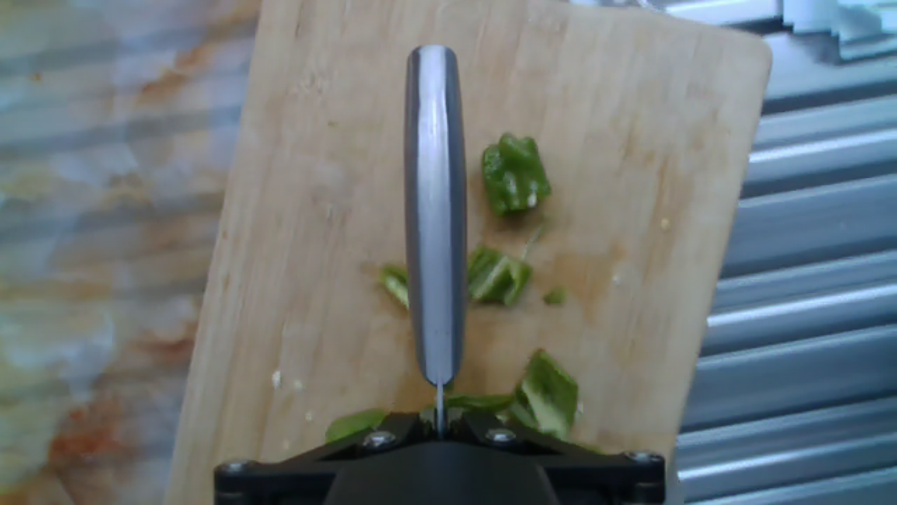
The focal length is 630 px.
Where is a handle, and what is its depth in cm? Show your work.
Position in the image: (435, 124)
Opposite edges: (435, 45), (435, 385)
Size in pixels = 385 - 45 = 340 px
Actual size ≈ 8.5 cm
Distance from the camera = focal length * actual size / size in pixels = 630 * 8.5 / 340 = 15.8 cm
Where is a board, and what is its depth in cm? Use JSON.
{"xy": [631, 86], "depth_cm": 29.5}
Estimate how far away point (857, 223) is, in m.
0.324
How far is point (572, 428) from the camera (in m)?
0.309
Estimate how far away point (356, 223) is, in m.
0.297
